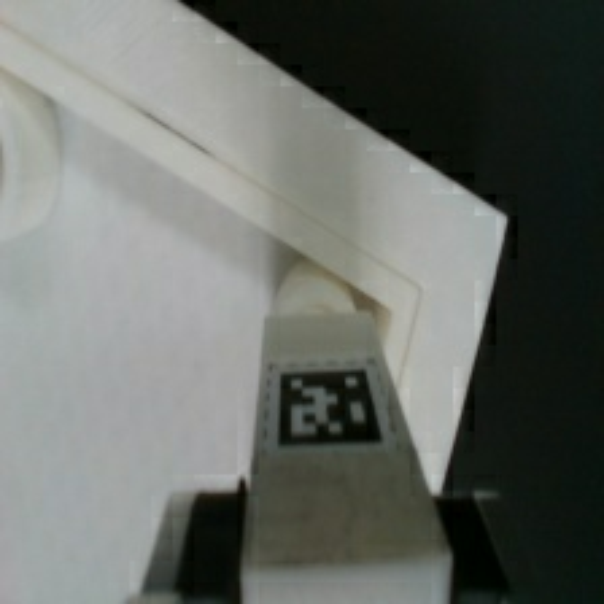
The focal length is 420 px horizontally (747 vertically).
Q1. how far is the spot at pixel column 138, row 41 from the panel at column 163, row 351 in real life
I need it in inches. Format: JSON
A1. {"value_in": 2.6}

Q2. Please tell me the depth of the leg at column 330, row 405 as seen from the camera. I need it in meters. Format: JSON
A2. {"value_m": 0.083}

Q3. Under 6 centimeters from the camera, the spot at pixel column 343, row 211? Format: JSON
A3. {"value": false}

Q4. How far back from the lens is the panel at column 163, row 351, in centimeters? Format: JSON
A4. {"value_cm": 16.4}

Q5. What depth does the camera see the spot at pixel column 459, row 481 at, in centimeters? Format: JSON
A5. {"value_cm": 17.1}

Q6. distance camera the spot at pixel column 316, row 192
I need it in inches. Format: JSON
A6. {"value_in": 5.1}

